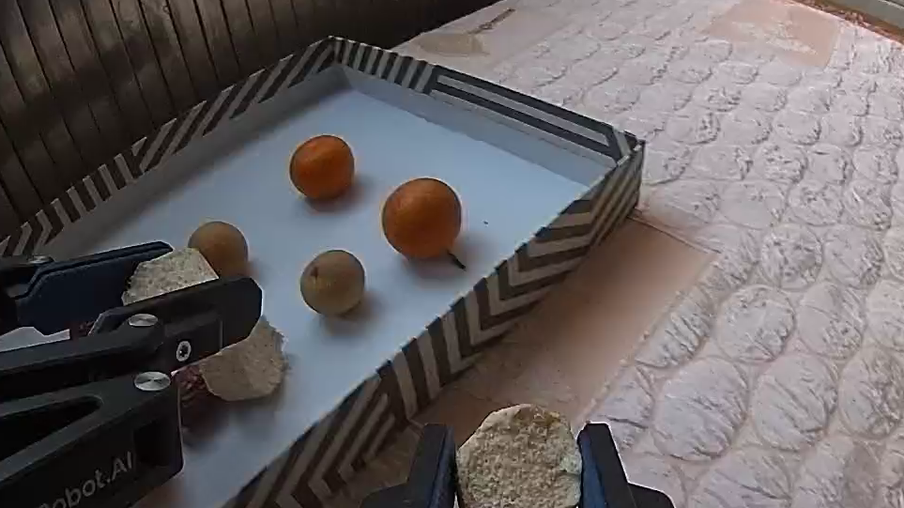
> Which has more distance from the camera: the orange at [324, 161] or the brown fruit at [423, 212]?
Options: the orange | the brown fruit
the orange
> Width of the brown fruit at [423, 212] greater than 2 inches?
Options: Yes | No
No
